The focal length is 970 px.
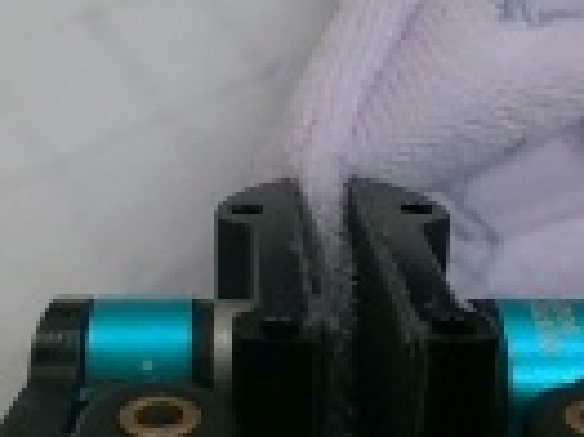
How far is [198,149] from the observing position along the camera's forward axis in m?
0.147

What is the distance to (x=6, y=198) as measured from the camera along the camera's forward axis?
135 mm

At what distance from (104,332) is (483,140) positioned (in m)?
0.070

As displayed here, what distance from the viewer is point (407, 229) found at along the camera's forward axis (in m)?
0.095

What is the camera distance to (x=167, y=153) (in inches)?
5.73

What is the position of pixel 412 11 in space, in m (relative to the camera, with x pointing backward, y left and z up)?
(-0.144, -0.017, 0.031)

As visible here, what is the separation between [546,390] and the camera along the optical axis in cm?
8.2

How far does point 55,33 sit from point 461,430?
0.332 feet

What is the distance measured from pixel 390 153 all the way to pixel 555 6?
0.039m

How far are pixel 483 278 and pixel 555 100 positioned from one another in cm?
2.7

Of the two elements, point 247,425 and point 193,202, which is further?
point 193,202

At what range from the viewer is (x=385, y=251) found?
0.301 feet

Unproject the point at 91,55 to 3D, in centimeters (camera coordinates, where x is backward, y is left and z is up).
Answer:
(-15.2, 3.2, 2.6)

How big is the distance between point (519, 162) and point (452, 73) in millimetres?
20

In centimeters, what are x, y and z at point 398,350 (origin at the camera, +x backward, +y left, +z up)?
(-8.1, -0.9, -1.1)

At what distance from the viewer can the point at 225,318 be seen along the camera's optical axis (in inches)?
3.30

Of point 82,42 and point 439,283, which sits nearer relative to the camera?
point 439,283

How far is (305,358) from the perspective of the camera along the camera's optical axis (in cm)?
7.9

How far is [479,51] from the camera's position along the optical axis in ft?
0.450
